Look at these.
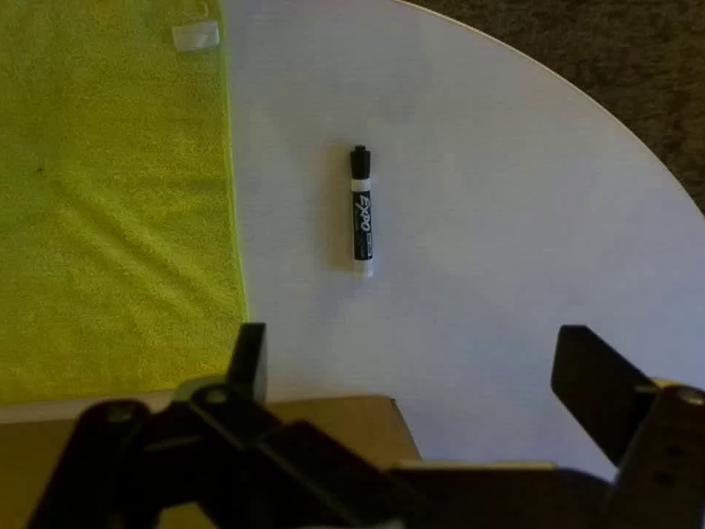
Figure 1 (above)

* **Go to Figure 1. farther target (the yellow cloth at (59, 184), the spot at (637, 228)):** spot at (637, 228)
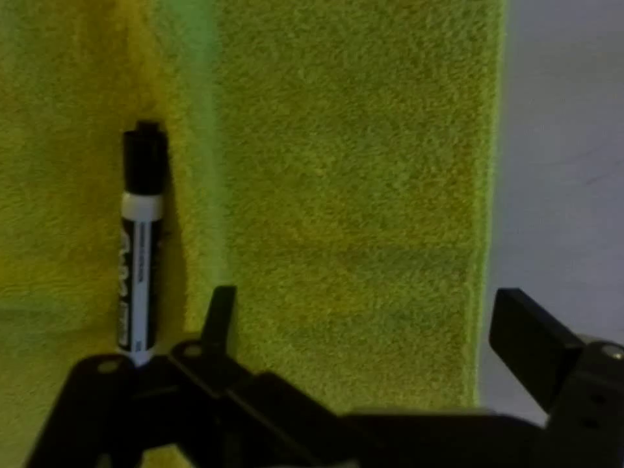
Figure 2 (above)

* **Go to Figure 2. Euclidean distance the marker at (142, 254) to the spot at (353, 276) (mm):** 95
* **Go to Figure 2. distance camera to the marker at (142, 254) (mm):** 212
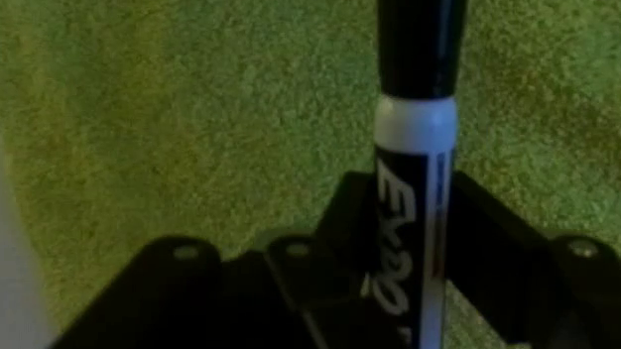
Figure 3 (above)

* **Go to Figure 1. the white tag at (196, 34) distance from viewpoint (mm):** 429
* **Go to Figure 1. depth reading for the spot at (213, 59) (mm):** 437
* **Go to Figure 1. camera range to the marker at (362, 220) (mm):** 494
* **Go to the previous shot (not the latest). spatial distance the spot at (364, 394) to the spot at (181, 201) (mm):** 118
